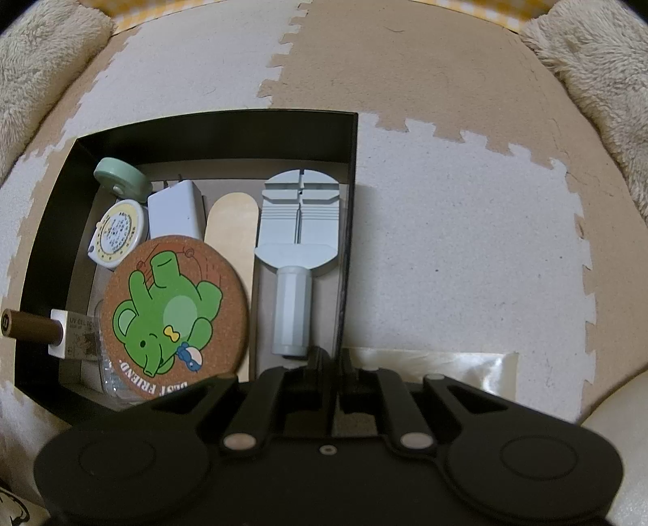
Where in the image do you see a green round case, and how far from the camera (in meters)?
[118, 173], 0.150 meters

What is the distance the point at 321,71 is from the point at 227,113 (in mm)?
144

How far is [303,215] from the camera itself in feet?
0.56

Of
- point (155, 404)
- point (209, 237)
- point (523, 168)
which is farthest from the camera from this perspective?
point (523, 168)

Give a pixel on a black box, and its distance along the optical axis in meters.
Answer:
[226, 125], 0.145 meters

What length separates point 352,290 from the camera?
0.588ft

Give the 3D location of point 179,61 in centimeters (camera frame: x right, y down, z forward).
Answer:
(-17.2, -24.9, 24.1)

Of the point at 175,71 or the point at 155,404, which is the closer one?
the point at 155,404

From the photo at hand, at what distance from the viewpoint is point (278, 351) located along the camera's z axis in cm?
14.6

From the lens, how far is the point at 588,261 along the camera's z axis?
185mm

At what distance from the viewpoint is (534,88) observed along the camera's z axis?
0.23 meters

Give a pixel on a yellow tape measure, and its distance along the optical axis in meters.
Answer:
[116,232], 0.169 meters

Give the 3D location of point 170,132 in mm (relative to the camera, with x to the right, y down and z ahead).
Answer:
(-92, -85, 139)

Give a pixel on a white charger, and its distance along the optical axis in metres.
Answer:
[173,211], 0.166 metres

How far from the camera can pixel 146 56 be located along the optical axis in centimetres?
25.1

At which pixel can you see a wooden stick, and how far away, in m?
[232,226], 0.172 m

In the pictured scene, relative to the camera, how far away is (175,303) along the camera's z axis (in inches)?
5.80

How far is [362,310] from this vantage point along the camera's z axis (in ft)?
0.58

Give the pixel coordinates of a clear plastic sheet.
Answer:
(471, 368)

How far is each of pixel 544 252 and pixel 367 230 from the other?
13.8cm

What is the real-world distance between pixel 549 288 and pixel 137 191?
299 mm

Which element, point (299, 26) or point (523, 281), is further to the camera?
point (299, 26)

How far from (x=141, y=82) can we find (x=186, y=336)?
30.6cm
